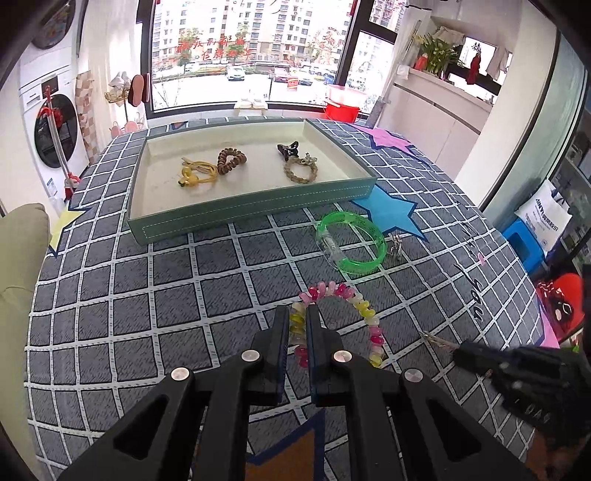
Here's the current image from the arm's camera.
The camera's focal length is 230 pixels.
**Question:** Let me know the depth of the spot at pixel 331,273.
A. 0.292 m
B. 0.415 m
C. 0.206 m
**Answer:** C

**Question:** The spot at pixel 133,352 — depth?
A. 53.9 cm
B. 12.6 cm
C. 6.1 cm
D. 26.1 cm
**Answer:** B

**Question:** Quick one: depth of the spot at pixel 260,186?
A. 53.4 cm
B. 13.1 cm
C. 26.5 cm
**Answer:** C

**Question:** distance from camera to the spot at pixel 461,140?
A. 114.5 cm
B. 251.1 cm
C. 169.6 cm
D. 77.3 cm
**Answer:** A

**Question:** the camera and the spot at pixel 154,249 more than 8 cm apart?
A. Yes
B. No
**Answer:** A

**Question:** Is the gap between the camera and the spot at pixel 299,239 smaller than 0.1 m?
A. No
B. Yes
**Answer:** A

